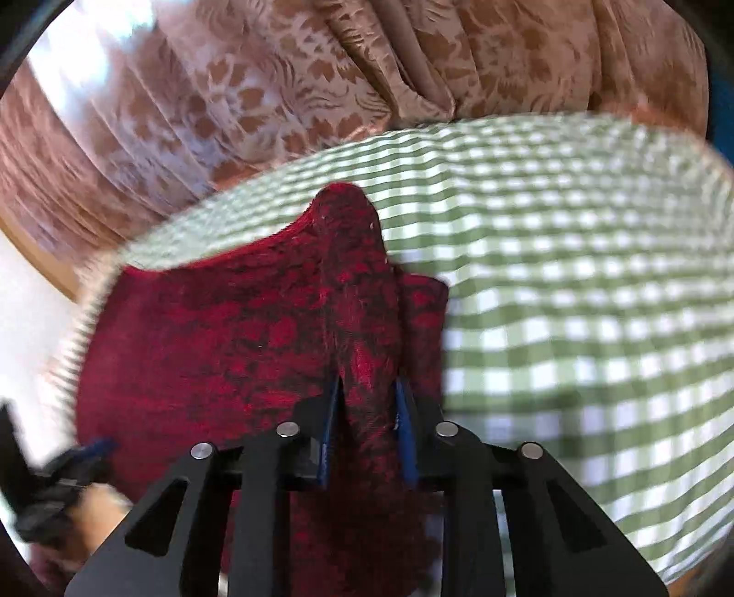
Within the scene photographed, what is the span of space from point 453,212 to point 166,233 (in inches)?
22.20

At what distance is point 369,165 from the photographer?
1.084 ft

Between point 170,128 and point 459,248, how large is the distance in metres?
0.52

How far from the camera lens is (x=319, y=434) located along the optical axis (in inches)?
2.99

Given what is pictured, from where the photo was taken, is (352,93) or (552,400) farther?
(352,93)

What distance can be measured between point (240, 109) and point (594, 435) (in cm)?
57.7

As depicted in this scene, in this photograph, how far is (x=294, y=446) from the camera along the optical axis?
2.77 inches

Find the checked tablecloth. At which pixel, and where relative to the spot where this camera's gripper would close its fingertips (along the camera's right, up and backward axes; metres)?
(573, 275), offset (0.156, 0.060, -0.044)

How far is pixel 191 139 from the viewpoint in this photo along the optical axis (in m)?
0.38

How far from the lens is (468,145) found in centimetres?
29.0

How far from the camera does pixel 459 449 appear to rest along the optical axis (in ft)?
0.22

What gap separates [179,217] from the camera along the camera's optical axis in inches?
19.70

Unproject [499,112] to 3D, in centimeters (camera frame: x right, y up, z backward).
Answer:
(20.8, 30.4, -33.1)

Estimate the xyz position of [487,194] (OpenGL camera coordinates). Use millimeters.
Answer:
(119, 110, -247)

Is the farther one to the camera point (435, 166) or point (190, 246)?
point (190, 246)

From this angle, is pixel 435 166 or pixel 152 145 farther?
pixel 152 145

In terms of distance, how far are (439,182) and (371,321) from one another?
0.712 feet

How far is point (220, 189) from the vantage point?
48.0 cm
